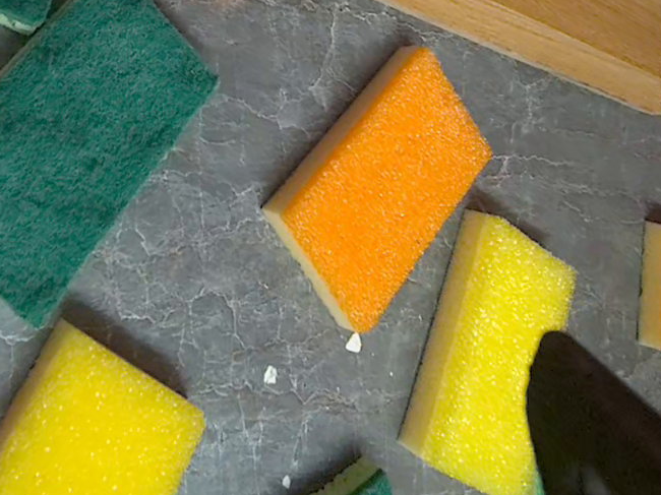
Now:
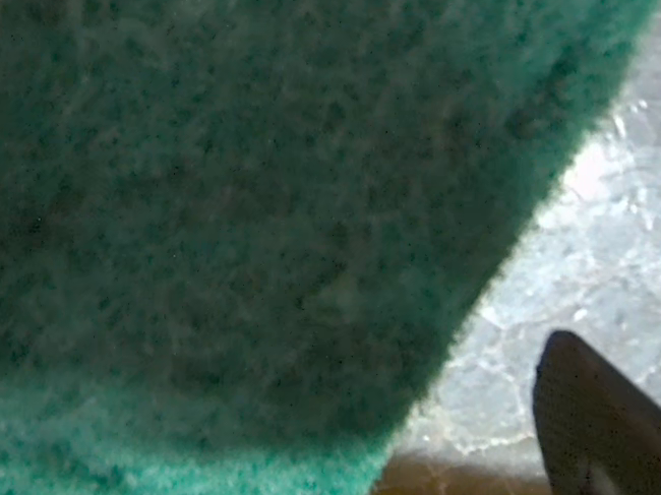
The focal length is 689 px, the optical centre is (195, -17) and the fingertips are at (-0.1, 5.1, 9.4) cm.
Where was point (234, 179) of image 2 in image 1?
[70, 129]
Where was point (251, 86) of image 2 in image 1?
[85, 102]
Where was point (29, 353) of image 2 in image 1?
out of view
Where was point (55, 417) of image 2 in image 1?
out of view
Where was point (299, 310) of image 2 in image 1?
[74, 185]
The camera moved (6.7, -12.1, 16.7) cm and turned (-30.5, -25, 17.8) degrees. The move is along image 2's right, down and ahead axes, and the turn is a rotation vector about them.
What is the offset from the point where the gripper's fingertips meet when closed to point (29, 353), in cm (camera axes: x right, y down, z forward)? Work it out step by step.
In image 1: out of view, so can't triangulate
Depth ≈ 8.5 cm
Right of the camera ≈ -2.0 cm
Down from the camera ≈ 4.3 cm
From the fingertips = (right, down, depth) - fingertips = (-2.0, 4.3, 8.5) - (-0.1, 5.1, 9.4) = (-1.9, -0.8, -0.9) cm
Between the fingers? maybe
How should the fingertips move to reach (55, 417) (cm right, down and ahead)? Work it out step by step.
In image 1: out of view, so can't triangulate
Depth ≈ 8.7 cm
Right of the camera ≈ -1.8 cm
Down from the camera ≈ 5.1 cm
From the fingertips = (right, down, depth) - fingertips = (-1.8, 5.1, 8.7) - (-0.1, 5.1, 9.4) = (-1.7, 0.0, -0.7) cm
Between the fingers? yes
